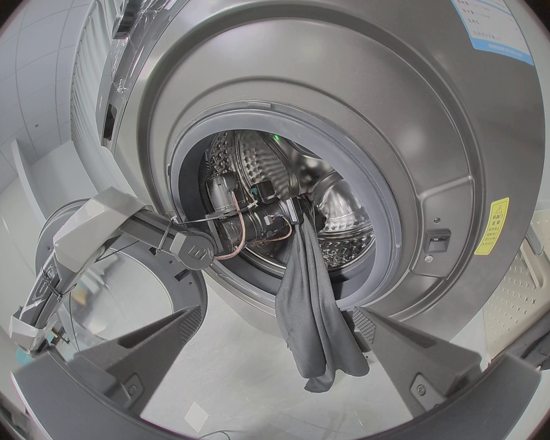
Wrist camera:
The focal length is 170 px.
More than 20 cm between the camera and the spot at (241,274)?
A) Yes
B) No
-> A
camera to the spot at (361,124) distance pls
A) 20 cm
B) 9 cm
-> B
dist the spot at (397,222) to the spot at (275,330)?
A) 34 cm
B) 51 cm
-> B
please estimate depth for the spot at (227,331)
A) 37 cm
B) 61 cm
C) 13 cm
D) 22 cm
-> B
